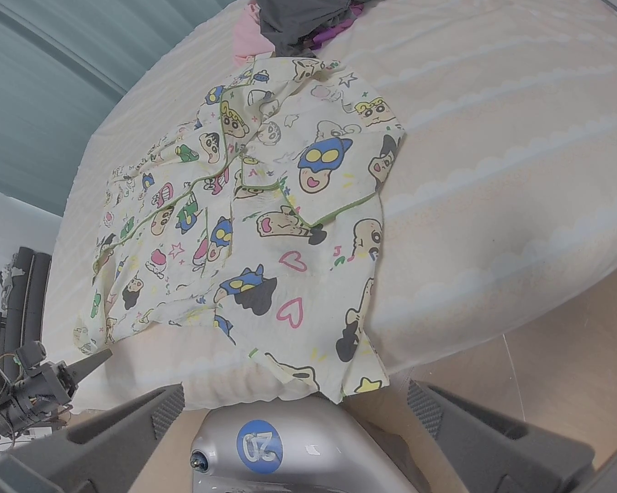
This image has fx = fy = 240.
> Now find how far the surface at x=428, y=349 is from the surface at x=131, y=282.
38.1 cm
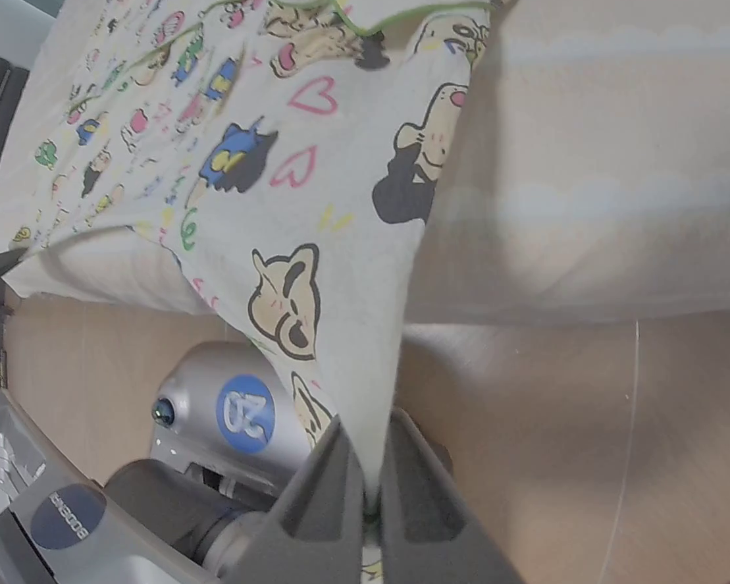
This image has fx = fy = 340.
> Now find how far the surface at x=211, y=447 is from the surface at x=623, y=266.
48.1 cm
